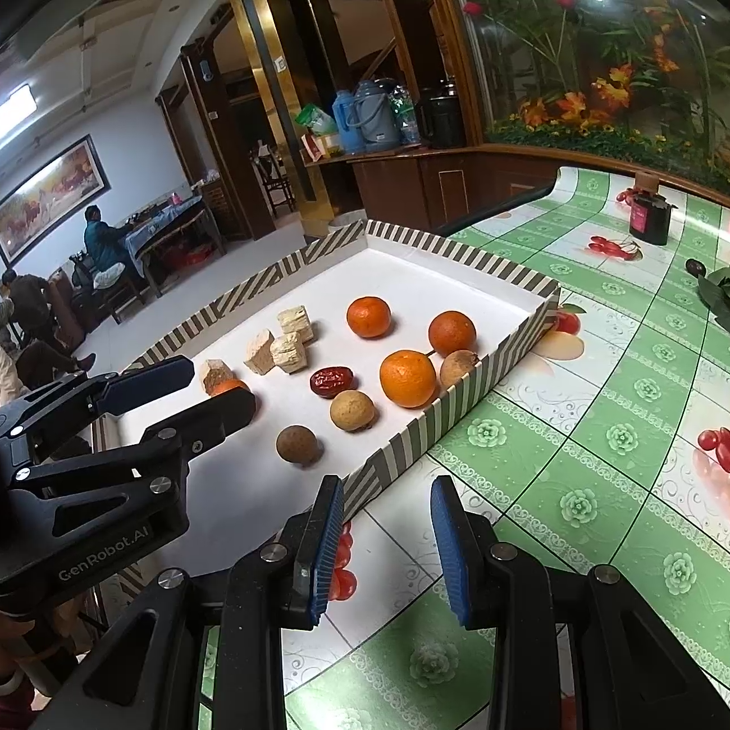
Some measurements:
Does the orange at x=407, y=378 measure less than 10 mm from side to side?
No.
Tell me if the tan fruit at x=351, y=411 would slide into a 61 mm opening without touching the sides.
Yes.
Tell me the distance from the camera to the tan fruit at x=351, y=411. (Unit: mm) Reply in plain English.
The camera sees the tan fruit at x=351, y=411 at a depth of 190 mm.
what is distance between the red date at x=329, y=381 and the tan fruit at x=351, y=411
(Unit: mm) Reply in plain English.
Between the red date at x=329, y=381 and the tan fruit at x=351, y=411, the distance is 35 mm.
